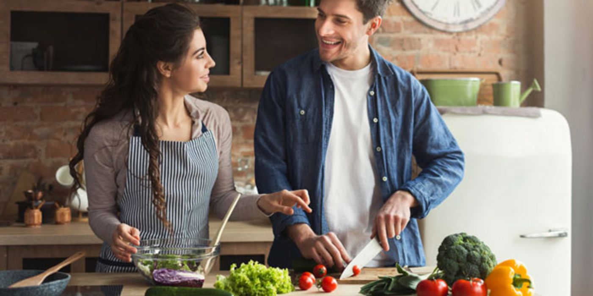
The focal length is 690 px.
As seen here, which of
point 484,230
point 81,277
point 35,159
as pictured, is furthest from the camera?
point 35,159

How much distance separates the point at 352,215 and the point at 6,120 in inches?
94.4

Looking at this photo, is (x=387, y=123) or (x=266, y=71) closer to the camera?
(x=387, y=123)

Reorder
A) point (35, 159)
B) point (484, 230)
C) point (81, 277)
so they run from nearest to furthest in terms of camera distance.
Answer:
point (81, 277) → point (484, 230) → point (35, 159)

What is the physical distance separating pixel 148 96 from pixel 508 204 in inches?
72.4

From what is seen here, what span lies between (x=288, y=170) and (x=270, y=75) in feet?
1.01

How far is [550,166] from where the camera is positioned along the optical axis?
10.5ft

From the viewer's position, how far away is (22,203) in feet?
11.0

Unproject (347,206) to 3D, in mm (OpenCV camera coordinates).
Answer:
(157, 180, 2135)

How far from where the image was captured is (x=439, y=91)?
331 cm

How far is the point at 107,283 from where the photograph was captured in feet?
5.93

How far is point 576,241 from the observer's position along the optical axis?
3.72m

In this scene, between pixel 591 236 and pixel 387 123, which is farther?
pixel 591 236

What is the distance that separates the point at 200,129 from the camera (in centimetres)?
217

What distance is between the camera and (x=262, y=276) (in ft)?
5.41

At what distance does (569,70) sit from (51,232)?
2.77 metres

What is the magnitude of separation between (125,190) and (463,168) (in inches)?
41.1

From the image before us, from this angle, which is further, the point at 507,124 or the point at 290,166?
the point at 507,124

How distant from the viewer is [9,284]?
1.64m

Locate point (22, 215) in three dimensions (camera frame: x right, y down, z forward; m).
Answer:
(-1.34, 0.33, 3.37)

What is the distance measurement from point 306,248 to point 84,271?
5.15 ft

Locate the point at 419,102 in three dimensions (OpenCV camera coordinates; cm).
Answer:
(39, -15, 219)

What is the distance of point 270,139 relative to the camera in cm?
213
